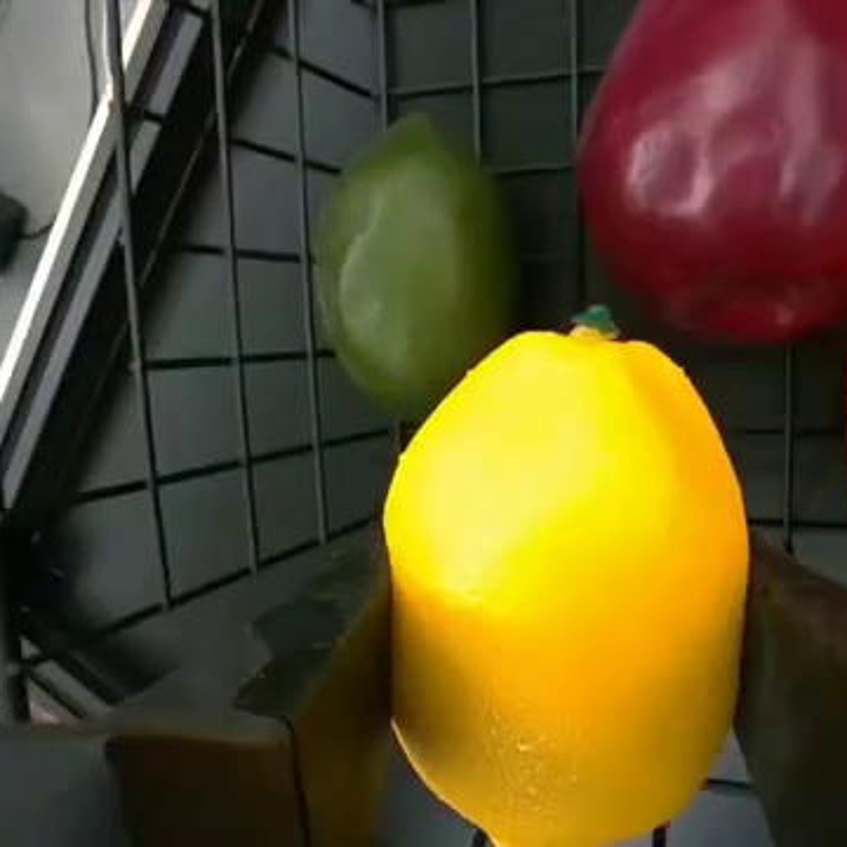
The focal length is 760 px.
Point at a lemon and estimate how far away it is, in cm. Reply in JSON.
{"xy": [568, 587], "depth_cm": 7.9}
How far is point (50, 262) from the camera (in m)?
0.25
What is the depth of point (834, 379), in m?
0.20
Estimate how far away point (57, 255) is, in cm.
24.7
